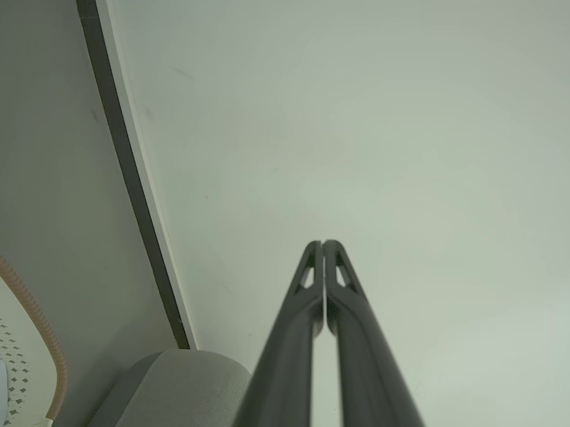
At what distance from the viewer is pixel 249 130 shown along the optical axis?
2.180ft

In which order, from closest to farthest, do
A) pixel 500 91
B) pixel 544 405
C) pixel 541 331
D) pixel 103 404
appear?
pixel 500 91 → pixel 103 404 → pixel 541 331 → pixel 544 405

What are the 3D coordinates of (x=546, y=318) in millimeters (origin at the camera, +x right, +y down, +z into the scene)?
(790, 317, 764)

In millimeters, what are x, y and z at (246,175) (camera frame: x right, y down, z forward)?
(-90, -91, 710)

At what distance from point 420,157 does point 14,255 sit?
2.572 ft

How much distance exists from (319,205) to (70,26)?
616 millimetres

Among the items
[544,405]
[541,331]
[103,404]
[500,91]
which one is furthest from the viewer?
[544,405]

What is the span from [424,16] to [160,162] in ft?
2.112

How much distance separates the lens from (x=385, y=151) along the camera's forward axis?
641mm

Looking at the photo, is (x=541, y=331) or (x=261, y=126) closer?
(x=261, y=126)

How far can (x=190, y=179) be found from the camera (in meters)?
0.736

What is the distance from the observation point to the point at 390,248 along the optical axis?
2.429 feet

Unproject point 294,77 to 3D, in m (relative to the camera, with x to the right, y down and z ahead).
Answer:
(0.020, -0.278, 0.606)

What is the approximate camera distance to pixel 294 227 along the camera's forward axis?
2.462ft

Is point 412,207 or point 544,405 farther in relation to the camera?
point 544,405

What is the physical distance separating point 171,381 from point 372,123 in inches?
28.50

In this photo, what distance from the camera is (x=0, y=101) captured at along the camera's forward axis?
1.557ft

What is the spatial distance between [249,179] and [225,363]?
17.79 inches

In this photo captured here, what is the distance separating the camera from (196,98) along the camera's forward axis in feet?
2.141

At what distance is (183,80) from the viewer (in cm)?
64.1

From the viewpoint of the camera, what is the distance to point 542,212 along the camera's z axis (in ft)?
2.114

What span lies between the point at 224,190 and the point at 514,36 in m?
0.695

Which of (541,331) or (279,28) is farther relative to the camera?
(541,331)
